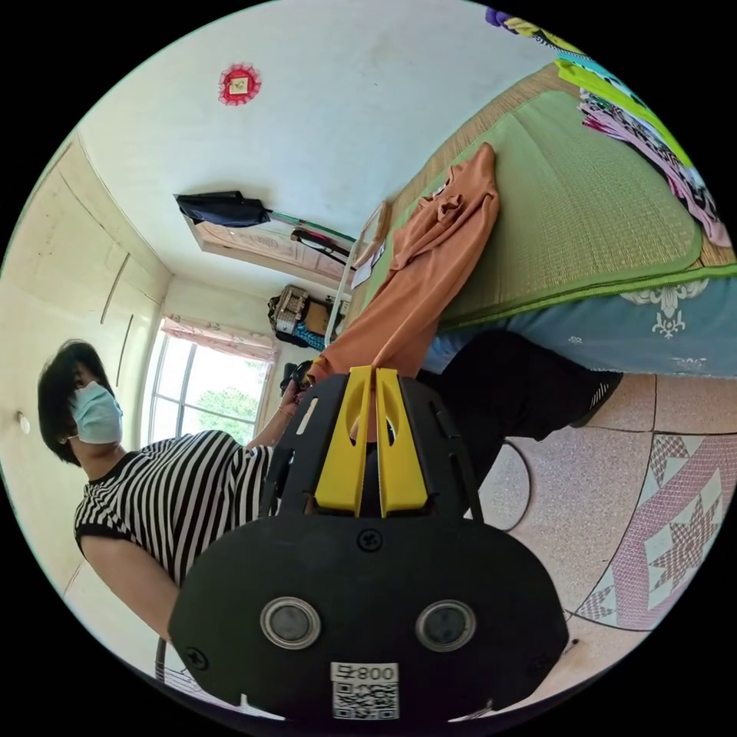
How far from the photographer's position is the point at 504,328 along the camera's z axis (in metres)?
0.31

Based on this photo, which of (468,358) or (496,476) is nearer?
(468,358)

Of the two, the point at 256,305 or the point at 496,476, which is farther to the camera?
the point at 256,305

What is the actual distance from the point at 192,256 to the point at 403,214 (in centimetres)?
261.1

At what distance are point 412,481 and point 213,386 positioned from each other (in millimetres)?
3755

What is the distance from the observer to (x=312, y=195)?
1.07 metres

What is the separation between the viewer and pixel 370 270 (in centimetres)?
108.6

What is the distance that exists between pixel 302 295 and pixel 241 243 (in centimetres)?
95.1

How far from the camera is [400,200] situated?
933 millimetres

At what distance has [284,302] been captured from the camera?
94.39 inches

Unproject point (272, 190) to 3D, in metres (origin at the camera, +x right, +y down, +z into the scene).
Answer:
(-0.653, -1.210, 1.027)

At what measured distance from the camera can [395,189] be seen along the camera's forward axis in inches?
37.52

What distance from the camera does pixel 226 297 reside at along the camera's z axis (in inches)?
105.70

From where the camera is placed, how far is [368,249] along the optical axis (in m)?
1.07

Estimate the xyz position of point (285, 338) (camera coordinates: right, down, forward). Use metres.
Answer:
(-1.222, -0.506, 2.905)

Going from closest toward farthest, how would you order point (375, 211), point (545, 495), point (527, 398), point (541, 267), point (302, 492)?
point (302, 492) → point (541, 267) → point (527, 398) → point (545, 495) → point (375, 211)

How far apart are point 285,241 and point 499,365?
201.1cm

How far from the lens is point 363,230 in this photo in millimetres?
1287

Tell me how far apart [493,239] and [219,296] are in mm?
3537

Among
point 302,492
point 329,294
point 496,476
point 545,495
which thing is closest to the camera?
point 302,492

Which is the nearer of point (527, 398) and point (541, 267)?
point (541, 267)

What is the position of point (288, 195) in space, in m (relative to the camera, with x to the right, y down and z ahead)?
(-0.553, -1.182, 1.073)

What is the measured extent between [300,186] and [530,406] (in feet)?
5.16
